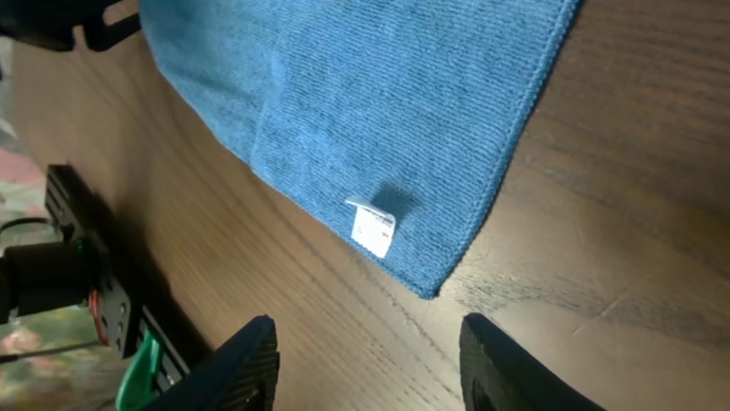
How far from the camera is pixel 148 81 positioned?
13.54 inches

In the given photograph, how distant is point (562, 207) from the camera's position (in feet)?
0.464

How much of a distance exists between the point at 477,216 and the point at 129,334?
1.040 ft

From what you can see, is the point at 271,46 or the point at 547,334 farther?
the point at 271,46

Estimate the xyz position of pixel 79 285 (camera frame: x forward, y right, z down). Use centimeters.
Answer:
(35.7, -26.0, 7.4)

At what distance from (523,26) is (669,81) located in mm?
50

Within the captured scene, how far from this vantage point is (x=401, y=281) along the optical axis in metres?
0.181

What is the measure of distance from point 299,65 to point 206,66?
3.56 inches

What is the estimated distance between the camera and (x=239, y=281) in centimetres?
27.1

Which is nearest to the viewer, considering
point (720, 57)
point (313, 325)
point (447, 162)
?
point (720, 57)

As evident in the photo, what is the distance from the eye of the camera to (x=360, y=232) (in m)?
0.196

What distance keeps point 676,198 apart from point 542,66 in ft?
0.198

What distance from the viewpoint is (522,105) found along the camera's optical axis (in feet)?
0.475

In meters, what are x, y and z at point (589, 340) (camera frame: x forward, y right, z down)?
(0.138, 0.079, 0.047)

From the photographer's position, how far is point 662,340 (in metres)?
0.125

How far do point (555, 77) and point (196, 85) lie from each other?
0.224 m

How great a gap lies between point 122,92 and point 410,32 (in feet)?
1.089

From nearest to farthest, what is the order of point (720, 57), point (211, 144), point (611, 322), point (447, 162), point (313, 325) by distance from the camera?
point (720, 57) → point (611, 322) → point (447, 162) → point (313, 325) → point (211, 144)

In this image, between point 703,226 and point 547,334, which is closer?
point 703,226

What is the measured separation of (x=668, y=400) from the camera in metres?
0.125

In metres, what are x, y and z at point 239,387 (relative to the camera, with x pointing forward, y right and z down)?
(0.070, -0.022, 0.032)

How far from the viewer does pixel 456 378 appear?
171 mm

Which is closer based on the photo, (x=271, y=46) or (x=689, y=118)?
(x=689, y=118)
